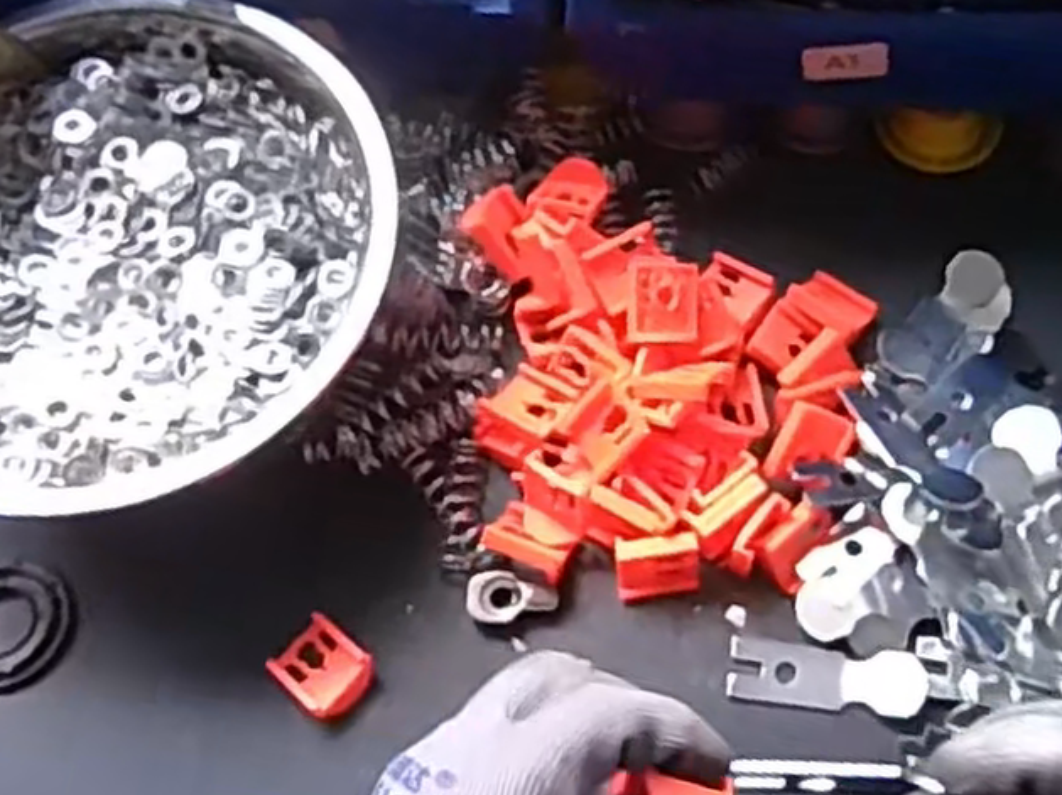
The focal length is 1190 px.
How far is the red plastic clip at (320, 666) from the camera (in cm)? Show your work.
Opposite edges: (292, 640), (358, 702)
Actual size ≈ 3.0 cm
Size in pixels = √((358 - 292)² + (702 - 640)²) = 91 px
Distance from the camera = focal length · actual size / size in pixels = 1190 · 3.0 / 91 = 39.2 cm
